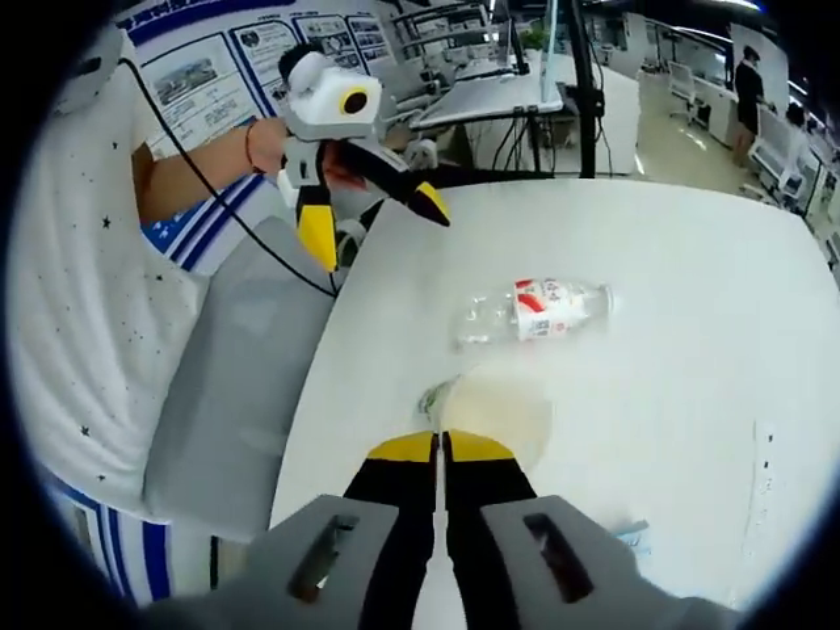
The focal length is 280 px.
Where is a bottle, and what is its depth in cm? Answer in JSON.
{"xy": [534, 309], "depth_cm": 24.4}
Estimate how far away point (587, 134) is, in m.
0.44
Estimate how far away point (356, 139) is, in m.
0.23
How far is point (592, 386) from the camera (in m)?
0.23
